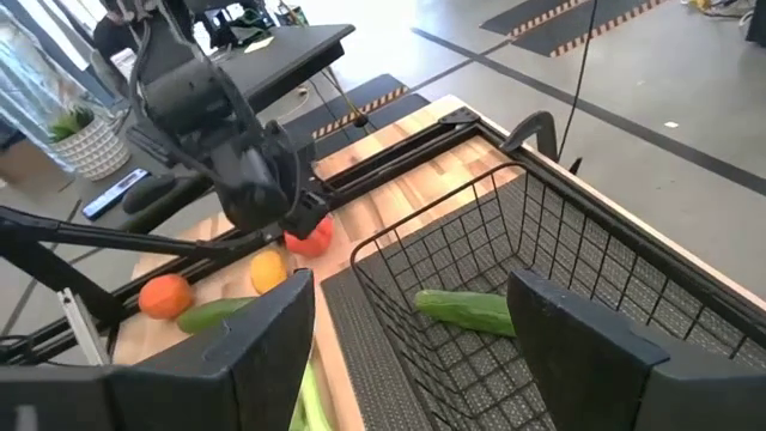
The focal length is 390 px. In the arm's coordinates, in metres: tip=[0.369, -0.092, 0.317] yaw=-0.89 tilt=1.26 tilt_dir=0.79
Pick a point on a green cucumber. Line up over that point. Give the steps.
Green cucumber: at (472, 310)
Where the gripper would land: below the image
Offset right in the image ≈ -0.005 m
Offset up in the image ≈ 0.194 m
Image right, in the arm's axes = (cos(yaw), sin(yaw)) = (cos(-0.89), sin(-0.89)) = (0.629, -0.777)
Image up, in the arm's axes = (-sin(yaw), cos(yaw)) = (0.777, 0.629)
Move = offset right * image right + offset up * image up = -0.005 * (0.629, -0.777) + 0.194 * (0.777, 0.629) = (0.148, 0.126) m
Goal = tip + move = (0.369, -0.092) + (0.148, 0.126) = (0.517, 0.034) m
Distance to move = sqrt(0.148^2 + 0.126^2) = 0.194 m
Lined up to begin with (within 0.02 m)? 0.194 >= 0.02, so no
